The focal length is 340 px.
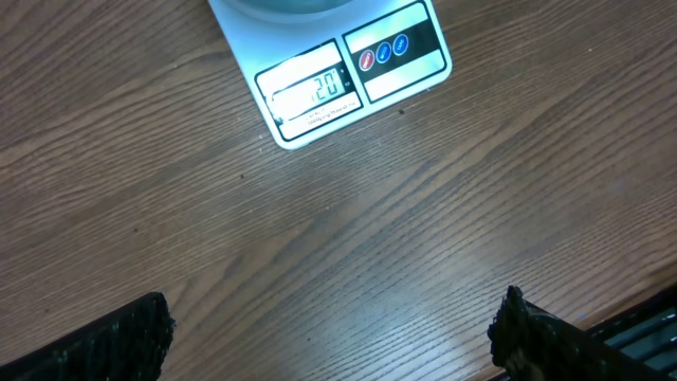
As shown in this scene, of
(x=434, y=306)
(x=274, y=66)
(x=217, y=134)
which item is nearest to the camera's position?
(x=274, y=66)

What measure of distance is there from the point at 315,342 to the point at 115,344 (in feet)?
0.82

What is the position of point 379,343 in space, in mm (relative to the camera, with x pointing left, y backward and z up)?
(-35, -304, -135)

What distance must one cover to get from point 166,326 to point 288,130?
0.19m

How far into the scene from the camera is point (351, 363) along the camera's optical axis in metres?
0.30

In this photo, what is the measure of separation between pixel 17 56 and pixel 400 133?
0.31 metres

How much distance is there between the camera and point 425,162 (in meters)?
0.29

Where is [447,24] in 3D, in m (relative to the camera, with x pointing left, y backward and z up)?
(-0.089, -0.282, 0.138)

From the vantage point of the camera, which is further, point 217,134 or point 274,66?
point 217,134

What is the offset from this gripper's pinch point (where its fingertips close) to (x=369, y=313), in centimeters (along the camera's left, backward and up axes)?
(-2.7, -20.6, -7.3)

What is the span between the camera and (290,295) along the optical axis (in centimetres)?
29.7

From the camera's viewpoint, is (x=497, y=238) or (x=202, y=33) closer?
(x=202, y=33)

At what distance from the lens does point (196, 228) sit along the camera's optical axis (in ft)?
0.94

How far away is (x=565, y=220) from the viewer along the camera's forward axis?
0.30 meters

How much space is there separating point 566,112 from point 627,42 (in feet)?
0.26

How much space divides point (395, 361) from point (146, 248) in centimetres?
23.7

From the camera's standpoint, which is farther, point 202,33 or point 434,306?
point 434,306

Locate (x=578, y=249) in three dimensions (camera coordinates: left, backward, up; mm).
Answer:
(-213, -305, -51)

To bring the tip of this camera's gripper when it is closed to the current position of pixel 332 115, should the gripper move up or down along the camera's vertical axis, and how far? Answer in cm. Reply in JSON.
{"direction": "up", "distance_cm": 9.3}

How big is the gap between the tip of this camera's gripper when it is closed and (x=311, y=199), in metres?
0.20

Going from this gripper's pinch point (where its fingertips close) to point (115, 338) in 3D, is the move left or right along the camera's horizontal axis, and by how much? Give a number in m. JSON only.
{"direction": "left", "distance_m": 0.048}

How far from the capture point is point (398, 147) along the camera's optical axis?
289 millimetres

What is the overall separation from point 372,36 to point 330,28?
3.3 cm

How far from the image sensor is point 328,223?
0.29 metres

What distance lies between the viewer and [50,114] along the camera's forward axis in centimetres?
27.4

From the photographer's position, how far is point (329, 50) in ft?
0.85

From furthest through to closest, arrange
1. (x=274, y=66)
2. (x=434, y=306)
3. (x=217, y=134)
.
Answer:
(x=434, y=306) > (x=217, y=134) > (x=274, y=66)
